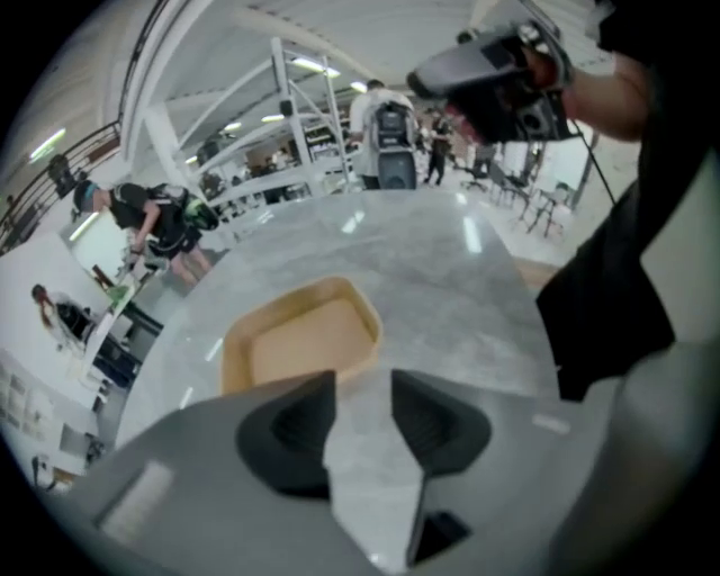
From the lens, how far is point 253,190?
120.4 cm

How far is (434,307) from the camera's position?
0.202 m

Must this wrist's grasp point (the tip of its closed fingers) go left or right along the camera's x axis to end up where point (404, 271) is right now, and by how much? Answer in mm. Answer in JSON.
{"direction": "right", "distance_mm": 59}

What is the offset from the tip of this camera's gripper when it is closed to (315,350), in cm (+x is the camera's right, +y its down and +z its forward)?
(-6.3, 2.1, 8.6)

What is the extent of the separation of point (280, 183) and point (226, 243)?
167.2 cm

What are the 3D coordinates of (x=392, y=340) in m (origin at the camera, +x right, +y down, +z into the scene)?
(0.035, 0.058, 0.184)

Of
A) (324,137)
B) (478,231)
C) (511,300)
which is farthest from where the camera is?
(324,137)

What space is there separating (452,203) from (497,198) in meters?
3.164

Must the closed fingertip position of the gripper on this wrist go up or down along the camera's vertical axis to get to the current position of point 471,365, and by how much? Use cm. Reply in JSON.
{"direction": "down", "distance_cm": 2.6}

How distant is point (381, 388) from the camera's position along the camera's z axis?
15.2 cm

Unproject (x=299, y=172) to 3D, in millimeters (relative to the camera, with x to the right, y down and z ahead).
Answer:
(-510, -979, 1206)

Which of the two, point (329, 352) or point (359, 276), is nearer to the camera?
point (329, 352)

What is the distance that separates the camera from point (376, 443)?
0.391ft

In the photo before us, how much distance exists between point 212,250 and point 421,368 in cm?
339.4

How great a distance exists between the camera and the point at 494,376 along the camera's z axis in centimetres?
13.6

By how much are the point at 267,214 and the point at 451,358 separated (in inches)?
89.15

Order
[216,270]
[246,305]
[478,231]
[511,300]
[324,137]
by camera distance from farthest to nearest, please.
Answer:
[324,137]
[216,270]
[478,231]
[246,305]
[511,300]

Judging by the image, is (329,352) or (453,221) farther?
(453,221)

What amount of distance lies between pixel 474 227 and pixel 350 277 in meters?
0.285

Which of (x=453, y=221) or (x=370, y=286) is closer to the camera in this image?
(x=370, y=286)

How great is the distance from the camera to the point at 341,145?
48.48 inches

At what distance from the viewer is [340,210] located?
0.439 m

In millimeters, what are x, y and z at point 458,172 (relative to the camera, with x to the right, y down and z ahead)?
(2453, -2935, 3395)

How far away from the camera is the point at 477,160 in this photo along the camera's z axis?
2375mm

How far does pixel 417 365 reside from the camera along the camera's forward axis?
0.530 ft

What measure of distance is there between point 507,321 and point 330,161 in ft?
5.647

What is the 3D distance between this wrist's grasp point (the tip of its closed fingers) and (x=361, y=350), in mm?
80
